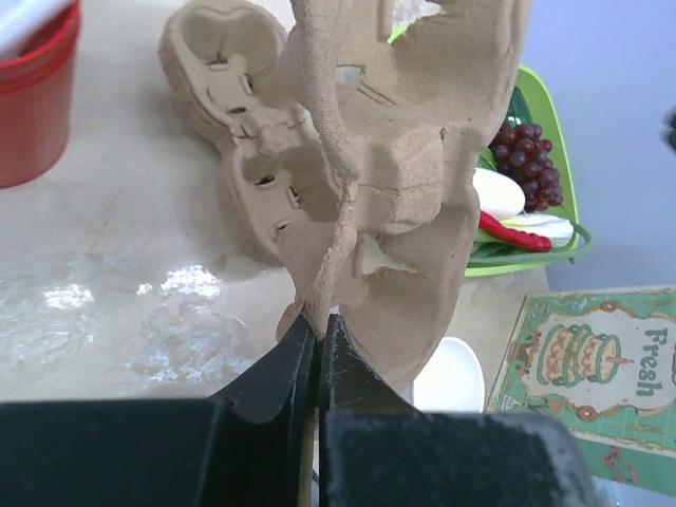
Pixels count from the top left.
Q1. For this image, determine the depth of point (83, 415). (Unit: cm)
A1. around 3 cm

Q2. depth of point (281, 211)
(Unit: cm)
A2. around 36 cm

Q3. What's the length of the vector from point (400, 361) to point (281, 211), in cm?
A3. around 21 cm

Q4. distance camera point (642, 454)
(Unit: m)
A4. around 0.40 m

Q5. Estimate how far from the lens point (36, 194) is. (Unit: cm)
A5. around 29 cm

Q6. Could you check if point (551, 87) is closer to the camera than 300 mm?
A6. no

